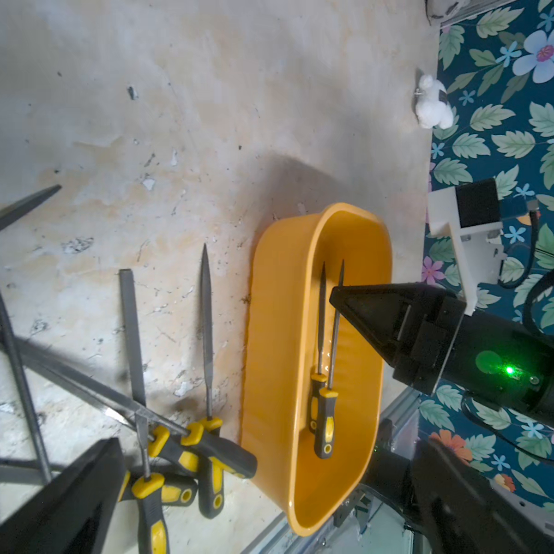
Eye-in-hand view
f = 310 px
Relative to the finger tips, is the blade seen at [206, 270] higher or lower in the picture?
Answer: higher
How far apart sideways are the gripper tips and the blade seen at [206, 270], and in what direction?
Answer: left by 4.9 cm
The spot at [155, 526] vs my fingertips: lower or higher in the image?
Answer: lower
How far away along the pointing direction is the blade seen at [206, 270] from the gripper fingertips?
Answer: 14.1 cm
